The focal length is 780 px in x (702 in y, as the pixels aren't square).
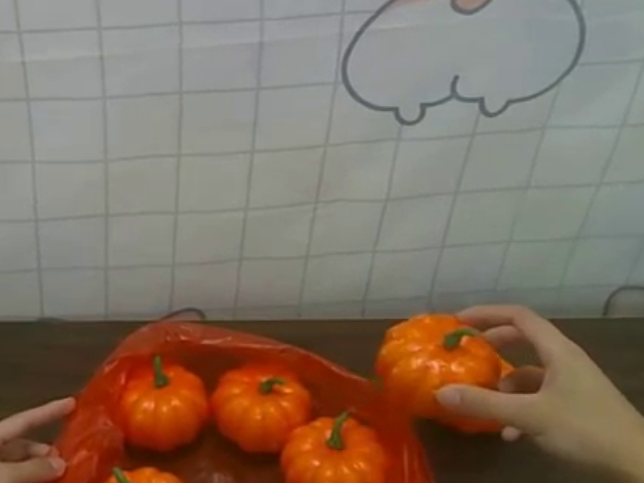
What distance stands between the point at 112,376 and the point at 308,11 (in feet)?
1.24

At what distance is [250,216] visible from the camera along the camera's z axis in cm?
78.1

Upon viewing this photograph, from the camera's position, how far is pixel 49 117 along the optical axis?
671mm

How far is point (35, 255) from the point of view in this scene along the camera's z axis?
2.517ft

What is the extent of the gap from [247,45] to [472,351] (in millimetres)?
325

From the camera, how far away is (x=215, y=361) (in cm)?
71.7

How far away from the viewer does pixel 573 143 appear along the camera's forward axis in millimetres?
795

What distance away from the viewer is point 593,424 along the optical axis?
52.7 cm

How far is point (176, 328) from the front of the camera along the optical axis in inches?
26.22

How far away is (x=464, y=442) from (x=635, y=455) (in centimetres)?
20.6

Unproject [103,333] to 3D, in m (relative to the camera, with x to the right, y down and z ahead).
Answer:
(-0.244, 0.115, 0.863)

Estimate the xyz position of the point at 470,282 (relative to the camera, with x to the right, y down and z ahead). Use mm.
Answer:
(153, 45, 886)

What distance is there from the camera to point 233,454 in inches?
26.29

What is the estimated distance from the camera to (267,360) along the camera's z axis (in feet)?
2.25

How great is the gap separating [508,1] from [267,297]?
0.40 m

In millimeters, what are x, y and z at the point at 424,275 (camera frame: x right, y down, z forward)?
(105, 38, 874)
